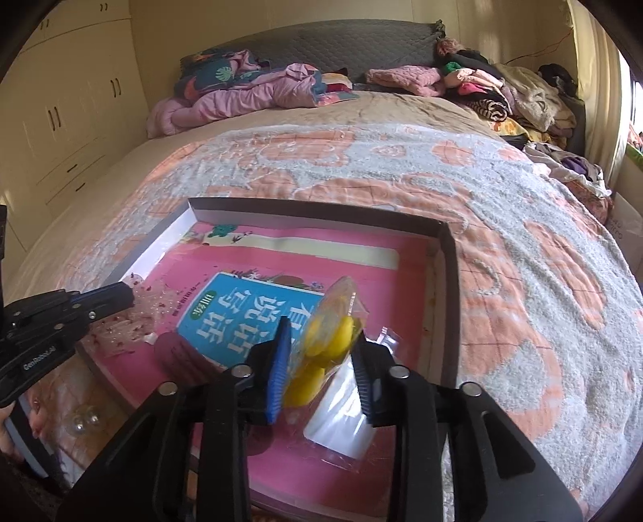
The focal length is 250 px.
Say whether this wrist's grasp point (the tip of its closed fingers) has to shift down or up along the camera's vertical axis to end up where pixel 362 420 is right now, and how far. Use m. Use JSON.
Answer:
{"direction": "down", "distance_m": 0.047}

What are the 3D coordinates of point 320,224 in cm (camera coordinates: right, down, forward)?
(0.1, -3.8, 23.8)

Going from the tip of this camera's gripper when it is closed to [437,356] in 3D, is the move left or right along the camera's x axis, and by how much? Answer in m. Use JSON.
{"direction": "right", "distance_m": 0.071}

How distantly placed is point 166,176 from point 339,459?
24.51 inches

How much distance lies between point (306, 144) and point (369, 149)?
5.18 inches

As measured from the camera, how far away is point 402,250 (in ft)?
0.703

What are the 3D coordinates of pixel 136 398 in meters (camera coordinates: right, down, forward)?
(-0.143, 0.106, 0.132)

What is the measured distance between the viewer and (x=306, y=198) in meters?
0.307

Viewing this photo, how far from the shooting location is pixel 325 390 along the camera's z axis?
12.0cm

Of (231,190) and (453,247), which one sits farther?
(231,190)

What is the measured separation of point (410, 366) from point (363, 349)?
0.077m

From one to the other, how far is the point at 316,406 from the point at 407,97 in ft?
4.342

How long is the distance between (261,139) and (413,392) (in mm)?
602

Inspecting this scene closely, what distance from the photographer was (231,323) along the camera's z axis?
0.178 metres

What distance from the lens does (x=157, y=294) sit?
6.97 inches

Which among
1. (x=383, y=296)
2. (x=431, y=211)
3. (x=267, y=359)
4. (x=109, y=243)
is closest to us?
(x=267, y=359)

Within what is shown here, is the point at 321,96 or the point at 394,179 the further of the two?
the point at 321,96

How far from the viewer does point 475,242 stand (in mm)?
218

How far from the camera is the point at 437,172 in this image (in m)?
0.346

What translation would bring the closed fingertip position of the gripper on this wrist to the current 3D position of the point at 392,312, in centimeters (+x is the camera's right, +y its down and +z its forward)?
(5.4, 0.0, 4.7)

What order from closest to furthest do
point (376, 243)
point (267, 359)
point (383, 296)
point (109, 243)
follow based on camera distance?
1. point (267, 359)
2. point (383, 296)
3. point (376, 243)
4. point (109, 243)

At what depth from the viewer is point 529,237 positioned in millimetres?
217

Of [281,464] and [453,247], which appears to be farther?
[453,247]

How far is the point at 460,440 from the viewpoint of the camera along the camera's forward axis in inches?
1.81

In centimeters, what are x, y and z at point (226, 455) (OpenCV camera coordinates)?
(-2.1, 4.3, 4.0)

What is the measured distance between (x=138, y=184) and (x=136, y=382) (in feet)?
1.882

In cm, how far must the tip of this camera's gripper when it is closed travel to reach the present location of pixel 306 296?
6.5
